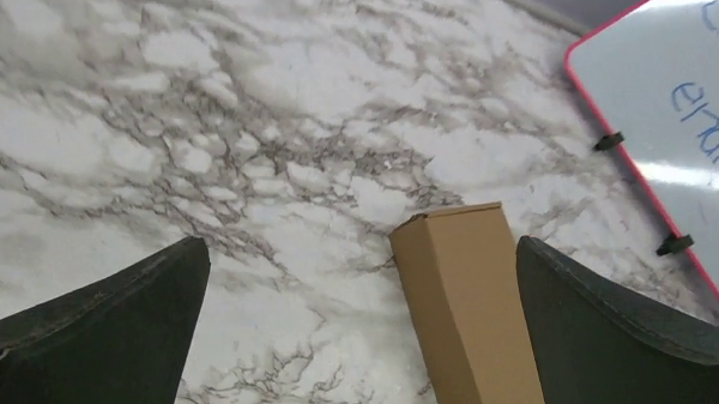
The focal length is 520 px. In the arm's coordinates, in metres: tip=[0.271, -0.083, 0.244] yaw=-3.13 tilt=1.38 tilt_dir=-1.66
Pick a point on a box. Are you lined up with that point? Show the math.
Box: pixel (453, 242)
Where the gripper would land if lowered vertically: (189, 362)
Error right in the picture ≈ 0.178 m
Error up in the picture ≈ 0.098 m
Picture right, in the arm's axes = (cos(yaw), sin(yaw)) = (cos(-3.13), sin(-3.13)) = (-1.000, -0.012)
Picture up, in the arm's axes = (-sin(yaw), cos(yaw)) = (0.012, -1.000)
Move = error right × picture right + error up × picture up = 0.178 × (-1.000, -0.012) + 0.098 × (0.012, -1.000) = (-0.177, -0.100) m
Target = tip + move = (0.271, -0.083) + (-0.177, -0.100) = (0.094, -0.183) m
Length of the move = √((-0.177)² + (-0.100)²) = 0.203 m
Lined up (within 0.02 m)? 0.203 ≥ 0.02, so no
